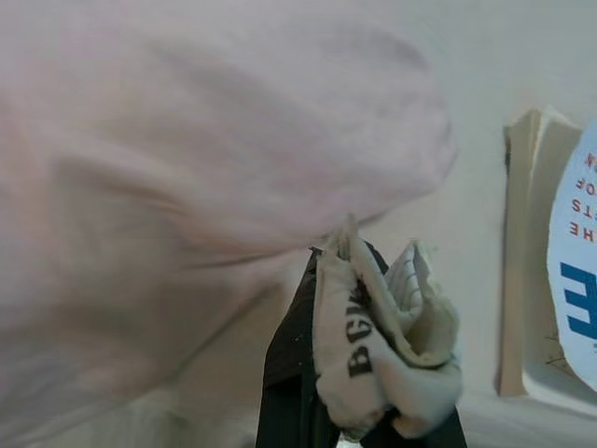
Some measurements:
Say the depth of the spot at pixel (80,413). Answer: 15.7 centimetres
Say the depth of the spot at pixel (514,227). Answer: 23.7 centimetres
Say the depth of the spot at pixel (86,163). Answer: 9.6 centimetres
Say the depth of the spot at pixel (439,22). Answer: 31.2 centimetres
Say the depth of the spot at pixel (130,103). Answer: 9.7 centimetres
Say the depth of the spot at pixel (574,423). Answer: 19.9 centimetres
